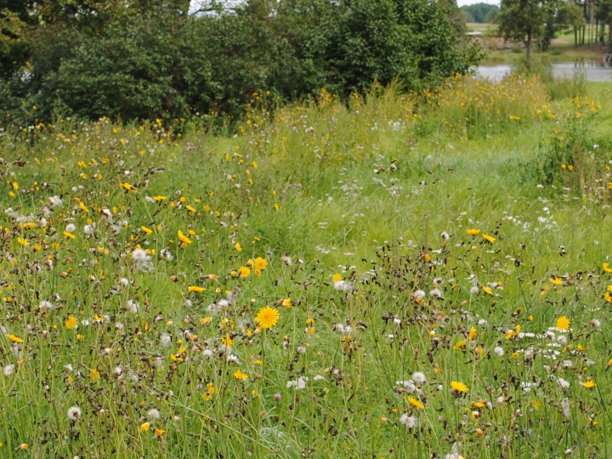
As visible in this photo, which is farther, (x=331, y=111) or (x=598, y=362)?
(x=331, y=111)

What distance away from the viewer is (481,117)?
498 inches

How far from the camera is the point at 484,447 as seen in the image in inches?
99.4

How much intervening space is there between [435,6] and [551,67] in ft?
17.9

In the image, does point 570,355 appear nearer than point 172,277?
Yes

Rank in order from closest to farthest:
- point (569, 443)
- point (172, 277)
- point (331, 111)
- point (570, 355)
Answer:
1. point (569, 443)
2. point (570, 355)
3. point (172, 277)
4. point (331, 111)

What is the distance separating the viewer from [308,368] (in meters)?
3.74

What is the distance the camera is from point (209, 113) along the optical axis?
44.1 feet

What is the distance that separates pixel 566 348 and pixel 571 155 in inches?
218

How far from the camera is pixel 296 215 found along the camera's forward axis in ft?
21.6

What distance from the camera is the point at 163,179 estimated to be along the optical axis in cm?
690

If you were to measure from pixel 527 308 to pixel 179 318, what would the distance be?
1852 mm

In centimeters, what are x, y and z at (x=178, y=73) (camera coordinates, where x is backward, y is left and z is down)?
(-1360, 213, -261)

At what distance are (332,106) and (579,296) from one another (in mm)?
8702

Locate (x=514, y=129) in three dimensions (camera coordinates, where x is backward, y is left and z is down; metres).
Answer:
(-12.14, -3.09, -1.48)

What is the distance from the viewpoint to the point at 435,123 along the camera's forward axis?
12.5 metres

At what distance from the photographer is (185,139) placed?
10118 millimetres

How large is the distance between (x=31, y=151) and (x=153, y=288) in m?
4.37

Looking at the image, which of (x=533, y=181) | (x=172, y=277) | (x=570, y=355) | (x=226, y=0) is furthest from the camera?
(x=226, y=0)

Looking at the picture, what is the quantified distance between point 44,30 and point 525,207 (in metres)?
11.8

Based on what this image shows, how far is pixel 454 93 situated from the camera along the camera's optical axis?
1403cm

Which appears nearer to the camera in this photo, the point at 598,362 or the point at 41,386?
the point at 41,386

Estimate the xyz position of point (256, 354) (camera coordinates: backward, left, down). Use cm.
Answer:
(-364, 22, 56)
